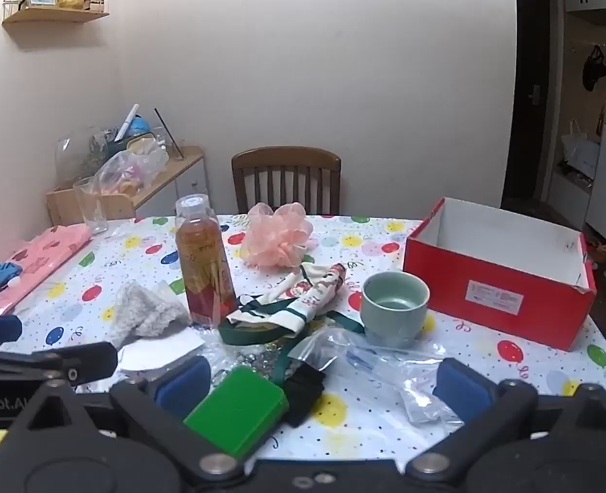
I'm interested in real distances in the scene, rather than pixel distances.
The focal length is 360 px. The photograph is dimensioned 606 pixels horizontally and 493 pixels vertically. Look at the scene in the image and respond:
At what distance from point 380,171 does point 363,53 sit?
488 mm

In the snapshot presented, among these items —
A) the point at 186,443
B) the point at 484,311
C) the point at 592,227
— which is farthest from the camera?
the point at 592,227

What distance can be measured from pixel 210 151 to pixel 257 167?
8.53 inches

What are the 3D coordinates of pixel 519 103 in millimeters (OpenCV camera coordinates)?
(1820, -1274, 2518)

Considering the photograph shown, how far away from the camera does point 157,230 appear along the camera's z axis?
0.83 meters

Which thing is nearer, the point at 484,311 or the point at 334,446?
the point at 334,446

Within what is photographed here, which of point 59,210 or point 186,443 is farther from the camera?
point 59,210

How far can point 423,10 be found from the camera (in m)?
1.10

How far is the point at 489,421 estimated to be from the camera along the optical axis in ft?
0.23

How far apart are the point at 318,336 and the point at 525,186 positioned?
3.26 metres

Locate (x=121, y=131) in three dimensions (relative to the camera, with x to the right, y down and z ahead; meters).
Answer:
(-0.698, -0.452, 1.215)

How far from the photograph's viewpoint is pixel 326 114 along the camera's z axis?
4.407 feet

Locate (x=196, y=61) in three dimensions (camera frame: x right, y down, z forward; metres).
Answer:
(-0.434, -0.748, 1.278)

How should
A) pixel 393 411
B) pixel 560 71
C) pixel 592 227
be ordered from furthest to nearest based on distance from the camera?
pixel 560 71, pixel 592 227, pixel 393 411

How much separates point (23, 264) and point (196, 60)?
100.2cm

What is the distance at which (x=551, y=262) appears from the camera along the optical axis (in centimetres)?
54.4

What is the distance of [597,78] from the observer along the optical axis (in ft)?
6.53

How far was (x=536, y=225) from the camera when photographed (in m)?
0.55

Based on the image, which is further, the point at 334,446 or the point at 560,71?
the point at 560,71

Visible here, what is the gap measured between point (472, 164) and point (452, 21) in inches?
23.90

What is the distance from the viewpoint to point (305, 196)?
57.67 inches

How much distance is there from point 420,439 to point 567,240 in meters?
0.45

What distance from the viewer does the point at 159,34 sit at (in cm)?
122.6
